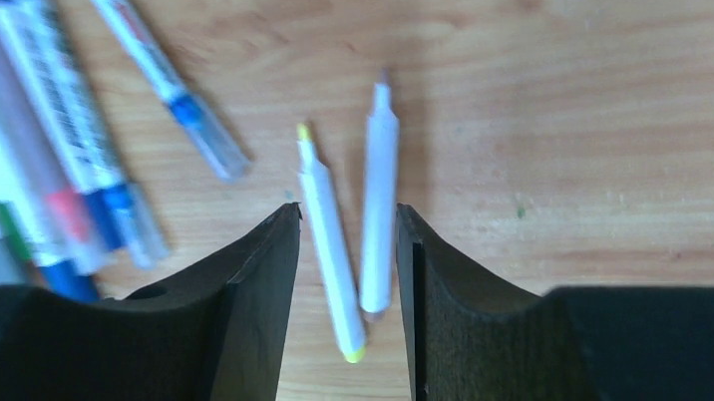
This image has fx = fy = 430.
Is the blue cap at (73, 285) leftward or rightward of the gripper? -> Looks like left.
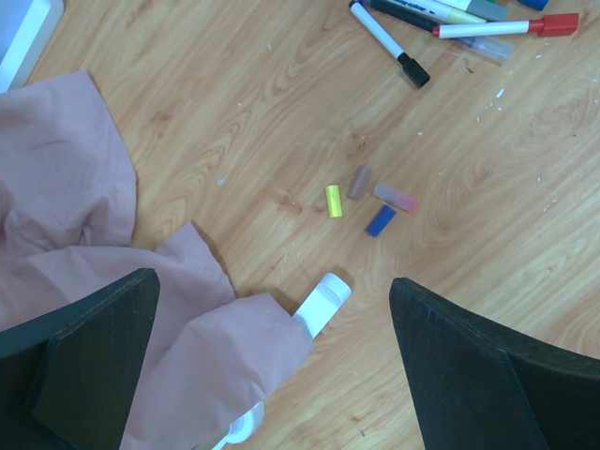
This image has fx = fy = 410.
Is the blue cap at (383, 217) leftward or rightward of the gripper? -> Looks like right.
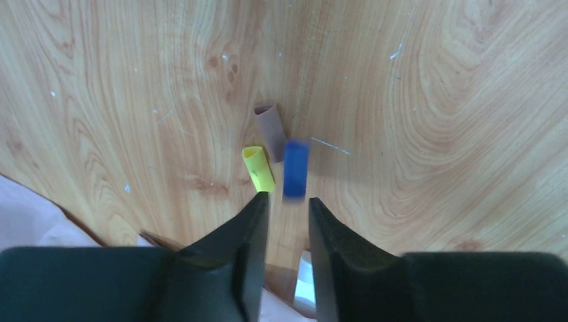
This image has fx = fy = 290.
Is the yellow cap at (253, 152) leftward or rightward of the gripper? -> Looks like left.
